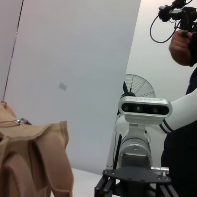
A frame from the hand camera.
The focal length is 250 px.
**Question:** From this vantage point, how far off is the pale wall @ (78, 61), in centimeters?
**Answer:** Maybe 85.9cm.

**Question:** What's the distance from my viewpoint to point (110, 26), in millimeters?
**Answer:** About 850mm from the camera.

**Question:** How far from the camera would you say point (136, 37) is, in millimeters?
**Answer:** Maybe 2130mm.

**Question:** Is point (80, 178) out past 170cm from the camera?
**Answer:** No

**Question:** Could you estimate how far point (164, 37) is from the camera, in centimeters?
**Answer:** It's roughly 212.1cm from the lens.

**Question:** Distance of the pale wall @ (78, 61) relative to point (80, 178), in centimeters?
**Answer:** About 38.3cm apart.

